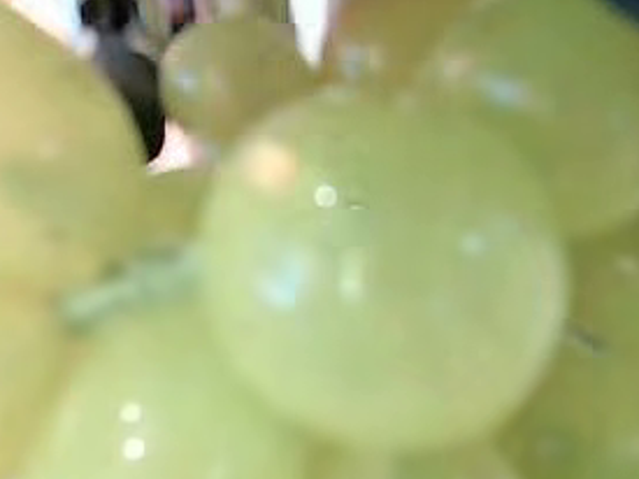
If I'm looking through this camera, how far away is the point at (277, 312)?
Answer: Around 0.060 m
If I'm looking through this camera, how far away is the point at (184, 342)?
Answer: Around 0.067 m
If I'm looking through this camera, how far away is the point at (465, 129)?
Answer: Around 0.060 m
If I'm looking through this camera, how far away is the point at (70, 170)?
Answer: Around 0.072 m
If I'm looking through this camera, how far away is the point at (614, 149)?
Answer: Around 0.064 m
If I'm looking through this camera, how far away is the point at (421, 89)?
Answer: Around 0.072 m
